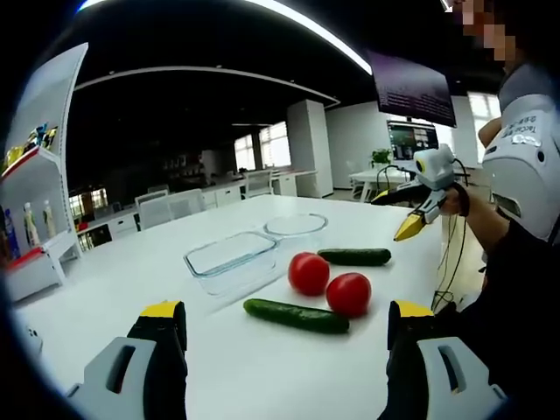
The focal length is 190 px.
Operator: Give me the range from the camera to the surface at (x=329, y=226).
Robot: 610 millimetres
Operator: Range to the surface at (x=390, y=220)?
Robot: 573 millimetres
Operator: Please report the distance between the lens and the surface at (x=353, y=131).
Robot: 4433 millimetres
Operator: What's the distance from my viewpoint to the surface at (x=333, y=135)?
Robot: 4870 millimetres
Operator: How far away does the surface at (x=408, y=129) sit from the point where this was shot?
Robot: 745 millimetres
Operator: Tell me the distance from the viewpoint to the surface at (x=311, y=290).
Robot: 282 millimetres
